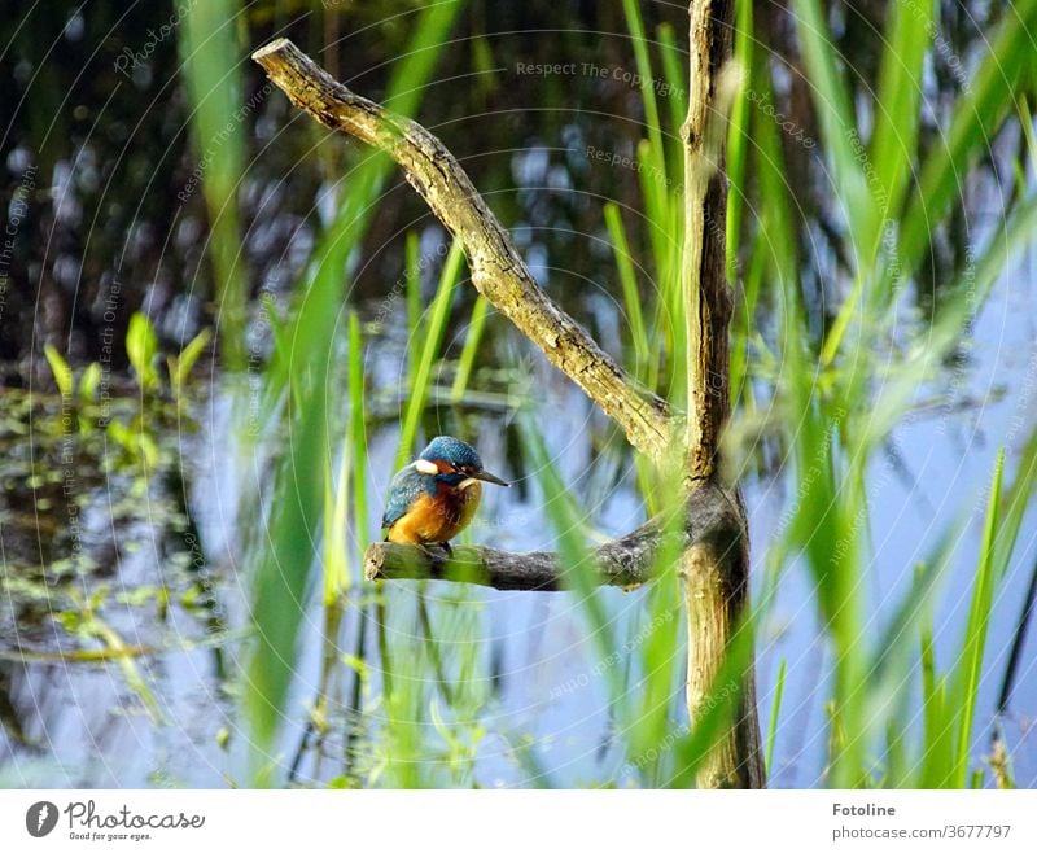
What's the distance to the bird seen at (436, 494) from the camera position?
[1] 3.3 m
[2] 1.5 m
2
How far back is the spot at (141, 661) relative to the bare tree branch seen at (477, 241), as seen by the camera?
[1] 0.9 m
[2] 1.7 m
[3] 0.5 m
3
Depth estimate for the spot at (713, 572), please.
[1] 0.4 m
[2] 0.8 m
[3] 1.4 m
3
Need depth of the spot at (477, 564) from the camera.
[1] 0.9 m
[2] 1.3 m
2
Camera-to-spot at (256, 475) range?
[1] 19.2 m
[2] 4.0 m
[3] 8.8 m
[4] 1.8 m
4
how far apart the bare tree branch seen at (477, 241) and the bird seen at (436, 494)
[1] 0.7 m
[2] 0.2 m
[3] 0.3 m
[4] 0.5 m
2
